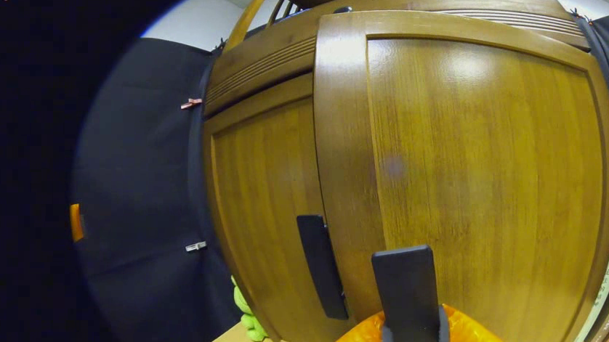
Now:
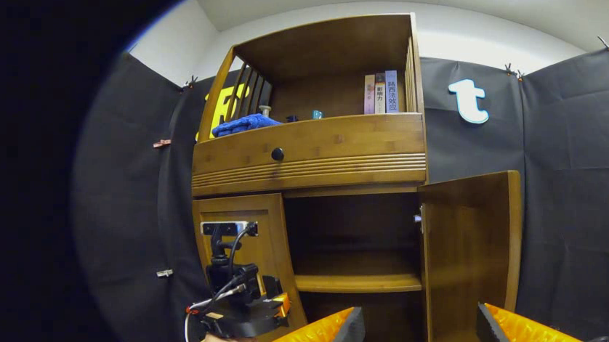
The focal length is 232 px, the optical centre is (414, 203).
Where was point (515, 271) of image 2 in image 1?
moved
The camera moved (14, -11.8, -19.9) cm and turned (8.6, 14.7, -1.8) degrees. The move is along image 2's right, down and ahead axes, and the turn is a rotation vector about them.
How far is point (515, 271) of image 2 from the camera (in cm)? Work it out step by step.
Same point in image 1: it moved, so can't triangulate
Estimated depth ~ 15.9 cm
